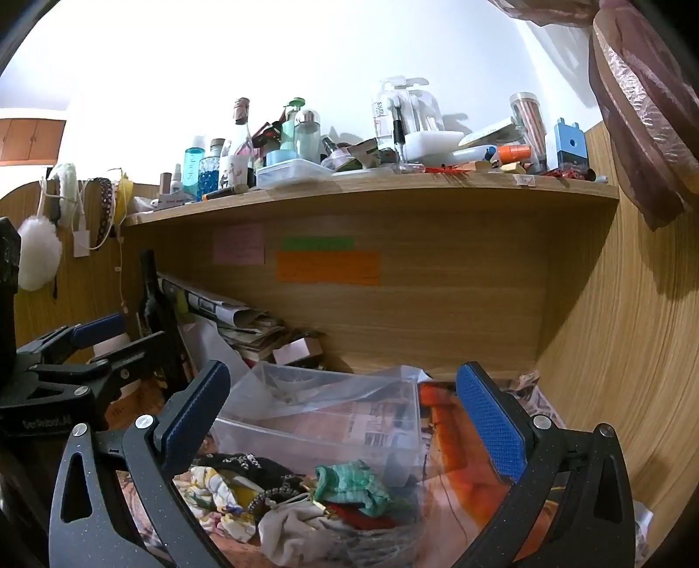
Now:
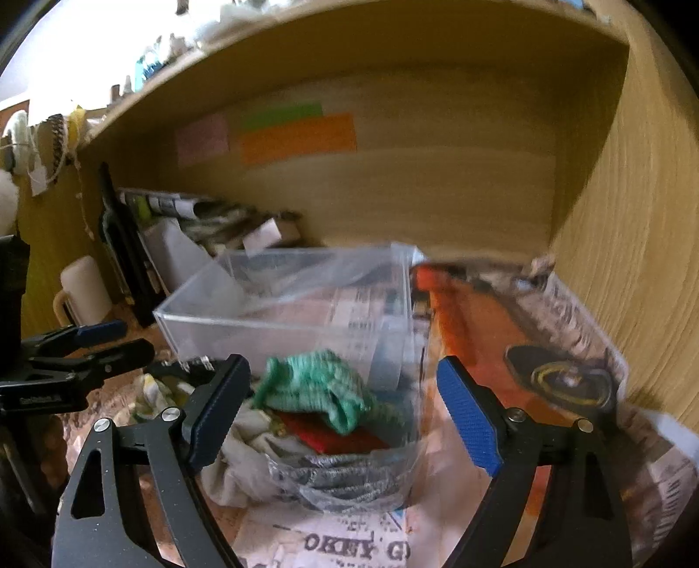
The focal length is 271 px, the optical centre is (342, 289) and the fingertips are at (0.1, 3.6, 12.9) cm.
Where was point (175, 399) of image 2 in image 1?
[235, 489]
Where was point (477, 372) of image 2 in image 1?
[465, 473]
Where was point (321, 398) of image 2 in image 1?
[361, 494]
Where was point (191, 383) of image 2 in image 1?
[249, 479]
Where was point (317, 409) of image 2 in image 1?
[358, 501]
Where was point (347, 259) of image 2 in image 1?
[364, 378]
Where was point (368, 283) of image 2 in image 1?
[380, 399]
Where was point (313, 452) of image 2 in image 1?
[354, 528]
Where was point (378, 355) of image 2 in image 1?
[390, 461]
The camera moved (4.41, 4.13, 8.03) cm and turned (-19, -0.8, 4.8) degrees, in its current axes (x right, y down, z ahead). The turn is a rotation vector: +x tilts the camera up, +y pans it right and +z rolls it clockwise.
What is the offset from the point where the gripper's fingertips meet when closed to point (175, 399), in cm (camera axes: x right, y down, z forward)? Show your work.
Same point in image 1: (235, 489)
Lens distortion: too large to triangulate
Depth ~ 18.0 cm
Right of the camera ~ -13.9 cm
Down from the camera ~ 9.1 cm
Offset = (right, down, depth) - fingertips = (-13.9, 9.1, 18.0) - (0.1, 3.6, 12.9) = (-14.0, 5.5, 5.1) cm
Between the fingers? no
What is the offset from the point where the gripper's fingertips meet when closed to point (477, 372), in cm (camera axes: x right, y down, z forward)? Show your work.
Same point in image 1: (465, 473)
Lens distortion: too large to triangulate
Depth ~ 23.1 cm
Right of the camera ~ 13.2 cm
Down from the camera ~ 8.1 cm
Offset = (right, down, depth) - fingertips = (13.2, 8.1, 23.1) - (0.1, 3.6, 12.9) = (13.1, 4.5, 10.2) cm
Between the fingers? no
